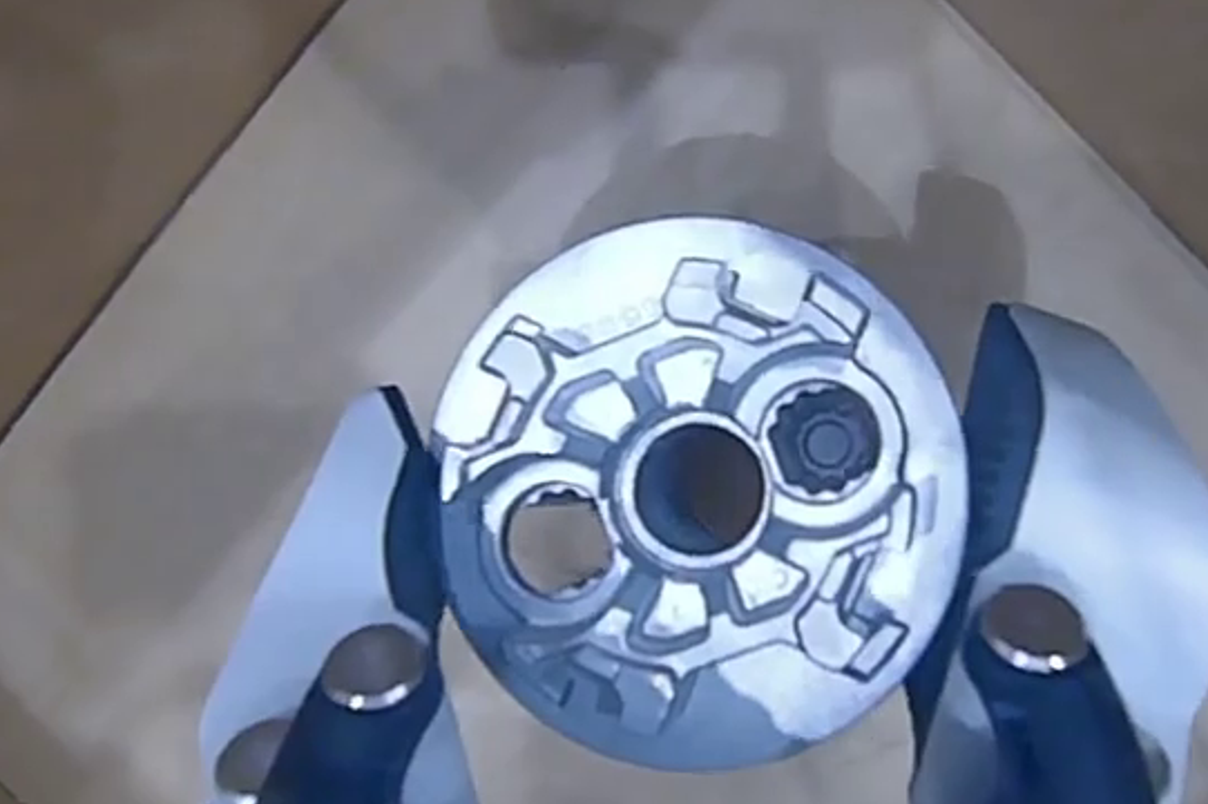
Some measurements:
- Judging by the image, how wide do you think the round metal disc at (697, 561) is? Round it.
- 5 centimeters
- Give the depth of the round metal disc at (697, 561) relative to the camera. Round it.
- 10 centimeters
